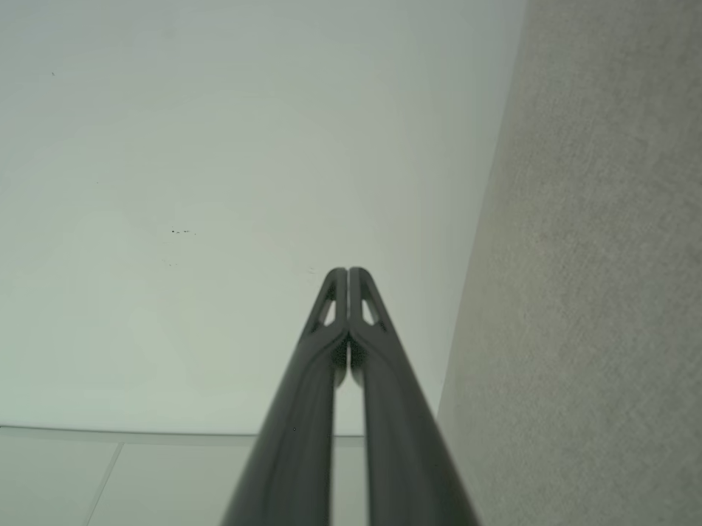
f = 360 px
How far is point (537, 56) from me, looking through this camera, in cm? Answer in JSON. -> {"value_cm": 25.8}
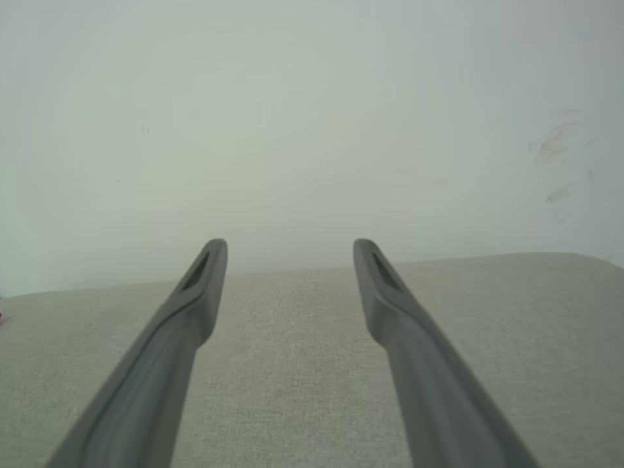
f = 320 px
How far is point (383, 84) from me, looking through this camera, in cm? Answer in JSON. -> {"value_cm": 53.9}
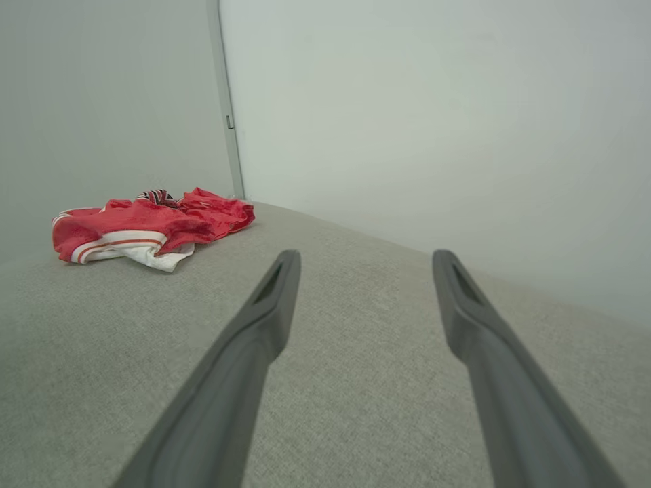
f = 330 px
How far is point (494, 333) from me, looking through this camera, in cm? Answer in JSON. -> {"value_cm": 6.9}
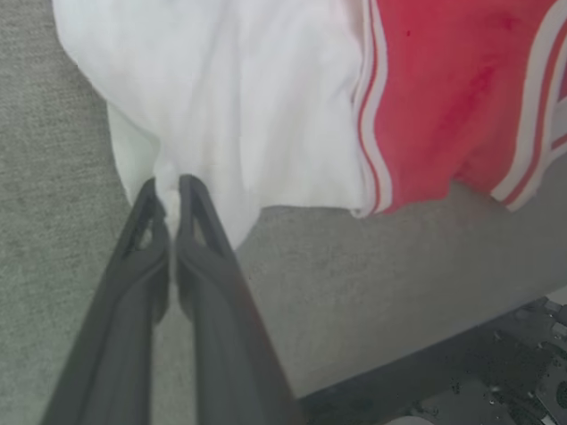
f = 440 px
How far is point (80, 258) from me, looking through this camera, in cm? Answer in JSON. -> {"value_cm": 11.9}
